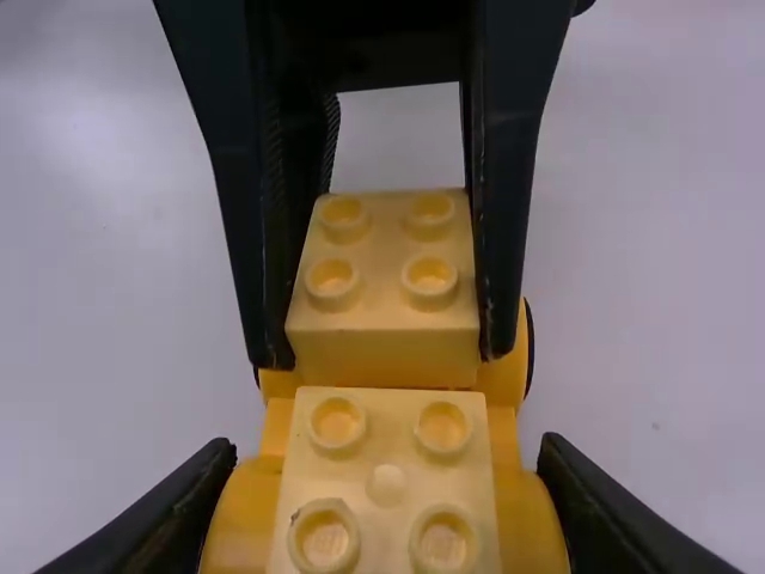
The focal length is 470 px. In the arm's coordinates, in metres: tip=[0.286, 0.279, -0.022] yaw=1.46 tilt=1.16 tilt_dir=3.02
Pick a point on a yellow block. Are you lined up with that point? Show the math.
Yellow block: at (385, 347)
Spot straight below the gripper: (387, 464)
Gap right in the picture: about -0.001 m
Gap up in the picture: about 0.007 m
Picture right, in the arm's axes = (cos(yaw), sin(yaw)) = (cos(1.46), sin(1.46)) = (0.111, 0.994)
Picture up, in the arm's axes = (-sin(yaw), cos(yaw)) = (-0.994, 0.111)
Move = gap right * picture right + gap up * picture up = -0.001 * (0.111, 0.994) + 0.007 * (-0.994, 0.111) = (-0.007, 0.000) m
Goal = tip + move = (0.286, 0.279) + (-0.007, 0.000) = (0.279, 0.279) m
Length of the move = sqrt((-0.007)^2 + 0.000^2) = 0.007 m
Lined up (within 0.02 m)? 0.007 < 0.02, so yes
